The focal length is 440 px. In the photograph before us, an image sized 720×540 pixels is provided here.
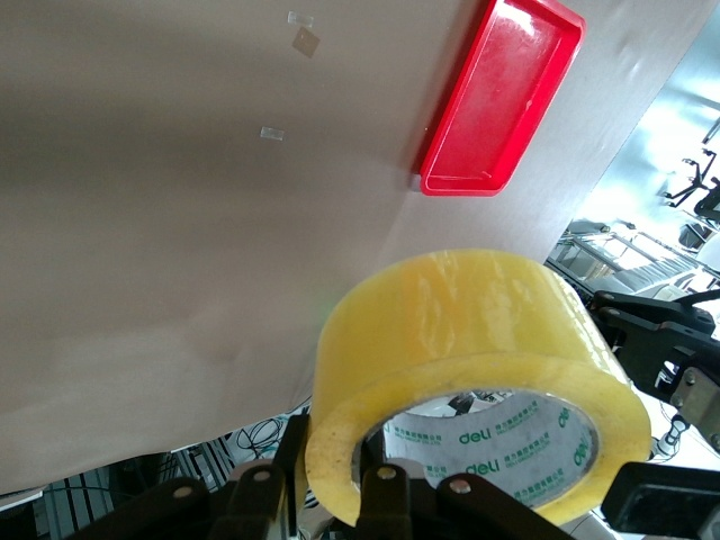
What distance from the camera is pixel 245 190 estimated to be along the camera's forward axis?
57.6 cm

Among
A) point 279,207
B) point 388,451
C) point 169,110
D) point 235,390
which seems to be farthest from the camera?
point 235,390

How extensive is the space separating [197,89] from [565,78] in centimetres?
73.5

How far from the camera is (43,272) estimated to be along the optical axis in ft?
1.575

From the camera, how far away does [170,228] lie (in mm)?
542

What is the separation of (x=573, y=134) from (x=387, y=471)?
3.623 feet

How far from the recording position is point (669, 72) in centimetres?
114.1

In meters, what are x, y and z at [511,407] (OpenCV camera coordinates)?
(0.063, 0.057, 0.185)

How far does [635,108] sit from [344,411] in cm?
134.6

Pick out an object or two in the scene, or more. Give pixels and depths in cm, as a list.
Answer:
- roll [478, 371]: 11.3 cm

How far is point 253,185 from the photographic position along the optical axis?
0.578m

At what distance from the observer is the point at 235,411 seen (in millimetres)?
879

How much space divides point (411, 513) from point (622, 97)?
4.093 feet

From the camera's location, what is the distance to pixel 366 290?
144mm

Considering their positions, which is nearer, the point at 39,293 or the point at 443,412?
the point at 443,412

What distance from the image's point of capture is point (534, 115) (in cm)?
84.7

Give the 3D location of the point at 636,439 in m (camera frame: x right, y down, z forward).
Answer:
(0.084, 0.051, 0.133)

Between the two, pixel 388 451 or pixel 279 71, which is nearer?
pixel 388 451
